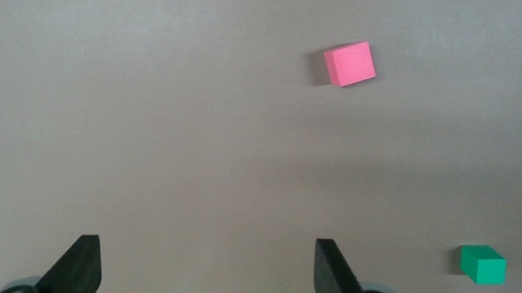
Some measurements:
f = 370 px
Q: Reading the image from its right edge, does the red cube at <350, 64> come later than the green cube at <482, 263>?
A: yes
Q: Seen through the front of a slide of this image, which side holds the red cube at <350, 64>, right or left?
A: right
